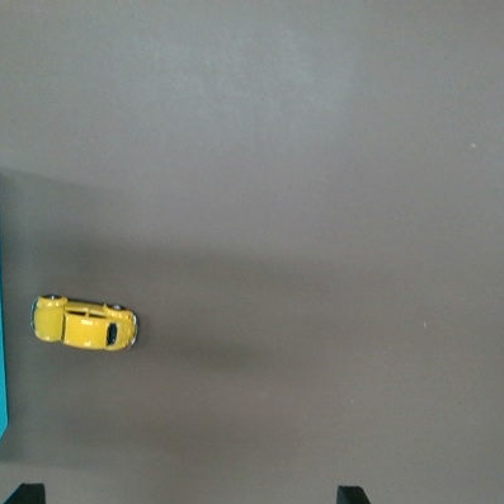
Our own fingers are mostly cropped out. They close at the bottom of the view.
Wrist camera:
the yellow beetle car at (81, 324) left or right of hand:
left
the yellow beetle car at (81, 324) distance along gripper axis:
13.5 in
